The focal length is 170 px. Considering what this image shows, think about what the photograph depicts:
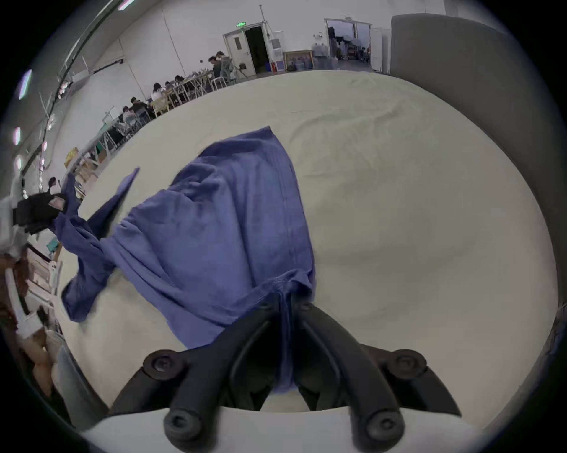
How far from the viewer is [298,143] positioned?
9.23 inches

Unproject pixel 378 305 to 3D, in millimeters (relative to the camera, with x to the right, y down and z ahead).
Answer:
(75, 63, 110)

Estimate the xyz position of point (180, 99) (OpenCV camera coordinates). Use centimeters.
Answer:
(-316.1, -391.1, 351.8)

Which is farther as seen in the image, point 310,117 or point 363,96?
point 363,96

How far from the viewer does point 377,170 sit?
7.14 inches

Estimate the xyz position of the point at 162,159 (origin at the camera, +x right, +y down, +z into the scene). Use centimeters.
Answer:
(-29.9, -16.7, 32.3)

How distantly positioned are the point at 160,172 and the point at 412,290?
1.446 feet

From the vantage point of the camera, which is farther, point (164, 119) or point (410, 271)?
point (164, 119)

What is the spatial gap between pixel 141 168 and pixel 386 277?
1.844 ft

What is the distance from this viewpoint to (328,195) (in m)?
0.17

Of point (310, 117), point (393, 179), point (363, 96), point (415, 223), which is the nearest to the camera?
point (415, 223)

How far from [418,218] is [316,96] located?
0.42 metres

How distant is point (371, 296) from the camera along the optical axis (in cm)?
11.4

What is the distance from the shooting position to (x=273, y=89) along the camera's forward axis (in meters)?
0.49

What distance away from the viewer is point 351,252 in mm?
136

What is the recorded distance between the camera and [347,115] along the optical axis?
275mm

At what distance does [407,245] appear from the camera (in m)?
0.13

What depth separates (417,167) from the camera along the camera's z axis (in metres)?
0.18

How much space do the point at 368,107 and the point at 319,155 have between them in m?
0.26

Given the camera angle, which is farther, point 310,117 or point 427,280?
point 310,117

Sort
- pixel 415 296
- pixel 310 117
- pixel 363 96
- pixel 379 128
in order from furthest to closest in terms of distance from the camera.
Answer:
pixel 363 96, pixel 310 117, pixel 379 128, pixel 415 296

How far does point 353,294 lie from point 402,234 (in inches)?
3.02

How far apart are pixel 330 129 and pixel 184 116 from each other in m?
0.68
